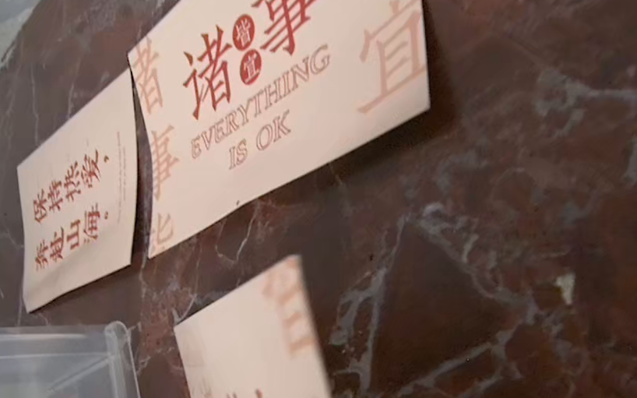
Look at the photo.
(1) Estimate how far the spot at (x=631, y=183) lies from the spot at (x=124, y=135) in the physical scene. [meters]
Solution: approximately 0.225 m
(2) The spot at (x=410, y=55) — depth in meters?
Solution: approximately 0.156 m
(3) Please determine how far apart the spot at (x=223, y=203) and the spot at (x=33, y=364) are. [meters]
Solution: approximately 0.102 m
